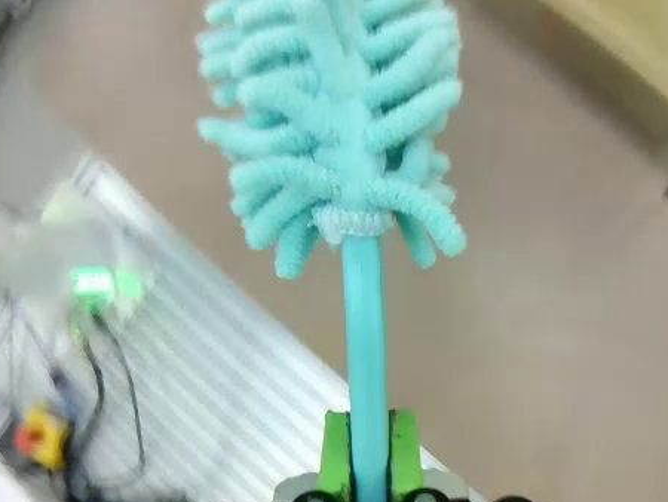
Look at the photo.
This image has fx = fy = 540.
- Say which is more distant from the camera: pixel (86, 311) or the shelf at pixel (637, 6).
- Comparing how far pixel (86, 311) and the shelf at pixel (637, 6) are from the camera, the farther is pixel (86, 311).
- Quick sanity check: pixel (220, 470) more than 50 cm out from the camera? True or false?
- True.
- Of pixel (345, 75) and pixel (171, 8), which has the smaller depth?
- Weighing pixel (345, 75) against pixel (171, 8) for camera distance, the nearer is pixel (345, 75).
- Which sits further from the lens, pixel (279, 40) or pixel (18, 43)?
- Between pixel (18, 43) and pixel (279, 40), the one lying at greater depth is pixel (18, 43).
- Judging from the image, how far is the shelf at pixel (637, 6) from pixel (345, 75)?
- As the crow flies, the shelf at pixel (637, 6) to pixel (345, 75) is 42 cm.
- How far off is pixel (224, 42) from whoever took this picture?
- The depth at pixel (224, 42) is 12 cm.
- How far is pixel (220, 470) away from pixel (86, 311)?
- Pixel (86, 311) lies at a distance from pixel (220, 470) of about 32 cm.
